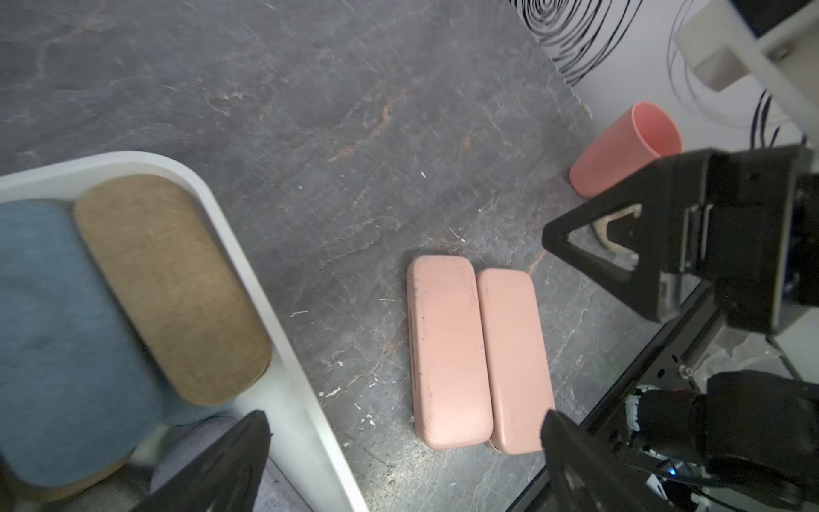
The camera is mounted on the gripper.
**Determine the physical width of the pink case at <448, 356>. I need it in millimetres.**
71 mm

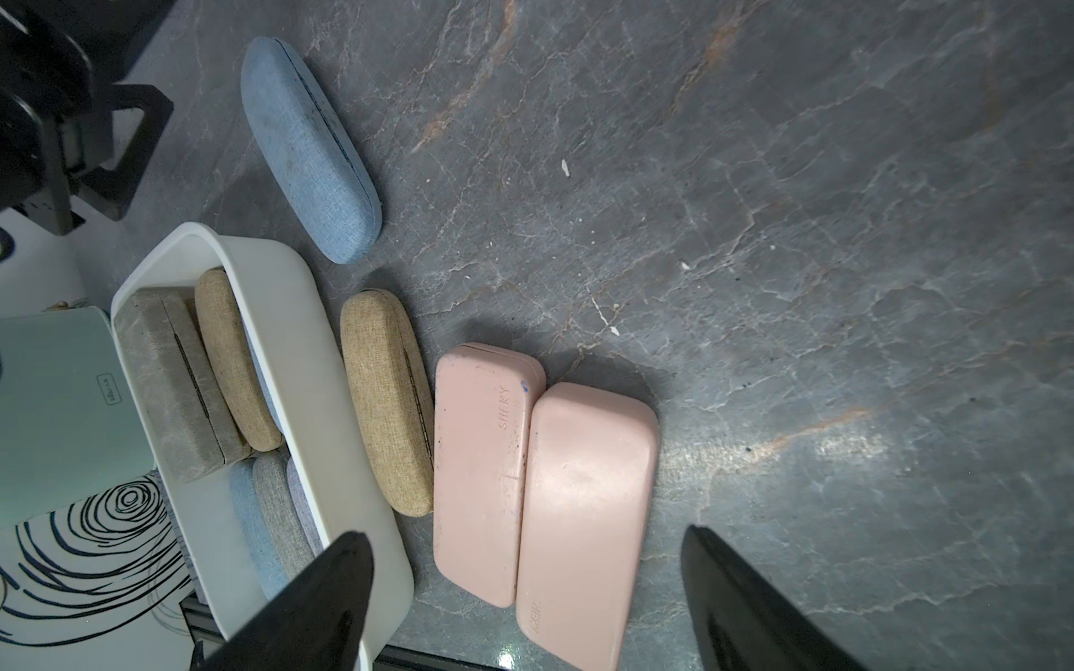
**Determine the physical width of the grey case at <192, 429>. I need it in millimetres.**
69 mm

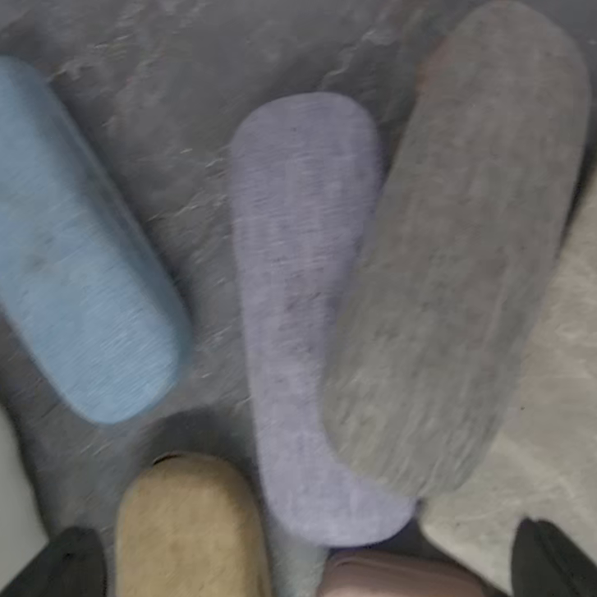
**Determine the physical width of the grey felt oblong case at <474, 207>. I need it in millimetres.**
58 mm

